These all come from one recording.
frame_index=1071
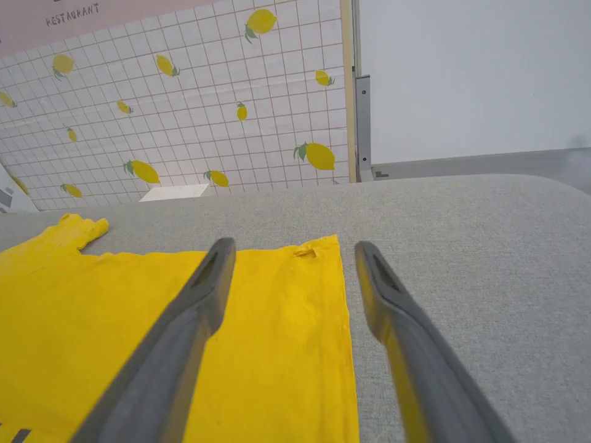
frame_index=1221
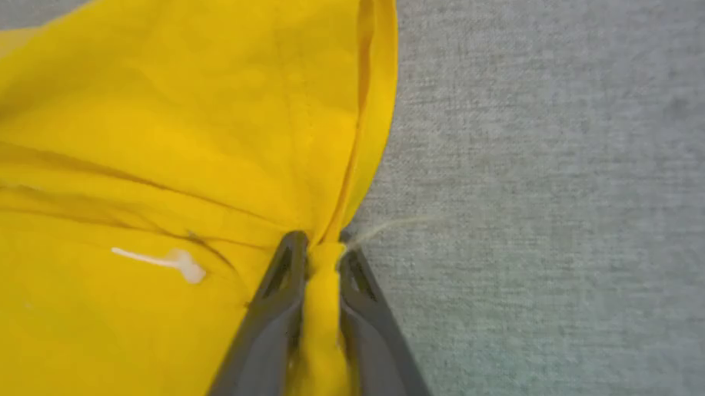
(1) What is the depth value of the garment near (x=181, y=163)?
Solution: That's 10.0cm.
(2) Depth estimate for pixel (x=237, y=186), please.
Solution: 9.9cm from the camera.
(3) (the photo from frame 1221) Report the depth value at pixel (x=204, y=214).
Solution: 10.0cm, roughly.
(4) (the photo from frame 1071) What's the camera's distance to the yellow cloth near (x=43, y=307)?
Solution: 27.8cm, roughly.
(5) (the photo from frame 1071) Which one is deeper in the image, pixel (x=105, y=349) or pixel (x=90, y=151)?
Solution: pixel (x=90, y=151)
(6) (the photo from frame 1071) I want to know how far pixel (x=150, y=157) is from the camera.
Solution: Somewhere near 96.6cm.
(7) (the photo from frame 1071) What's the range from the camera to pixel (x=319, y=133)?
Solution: It's 85.5cm away.
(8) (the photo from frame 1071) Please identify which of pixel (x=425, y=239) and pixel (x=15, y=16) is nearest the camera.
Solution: It looks like pixel (x=425, y=239) is nearer.
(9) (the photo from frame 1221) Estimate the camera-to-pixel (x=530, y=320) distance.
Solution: Pixel (x=530, y=320) sits about 9.3cm away.
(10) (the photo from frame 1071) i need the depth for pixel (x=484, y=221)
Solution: Roughly 31.5cm from the viewpoint.
